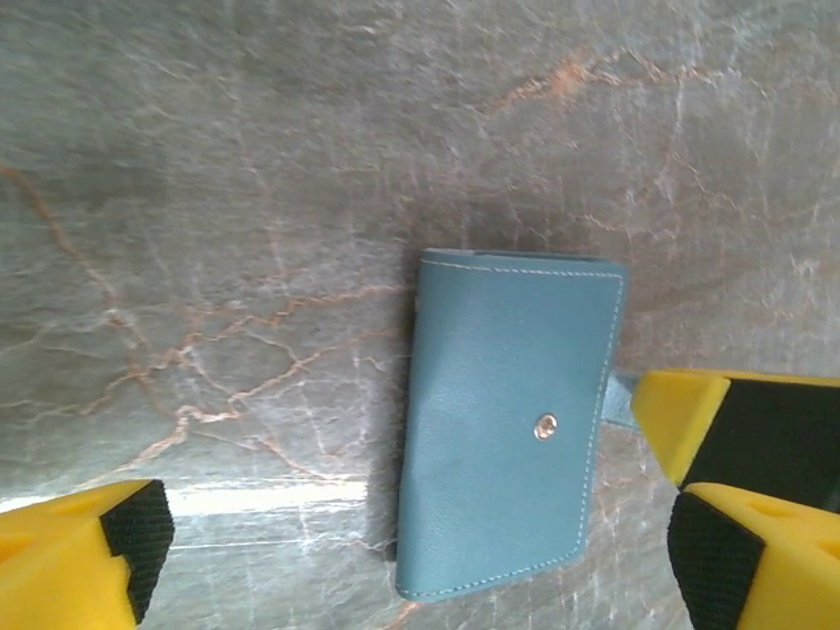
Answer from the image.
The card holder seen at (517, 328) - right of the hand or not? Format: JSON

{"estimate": true}

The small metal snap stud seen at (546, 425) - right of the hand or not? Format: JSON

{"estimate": true}

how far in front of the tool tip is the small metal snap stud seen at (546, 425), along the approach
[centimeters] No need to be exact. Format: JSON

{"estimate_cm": 6}

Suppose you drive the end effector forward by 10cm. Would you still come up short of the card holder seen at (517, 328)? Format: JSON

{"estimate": false}

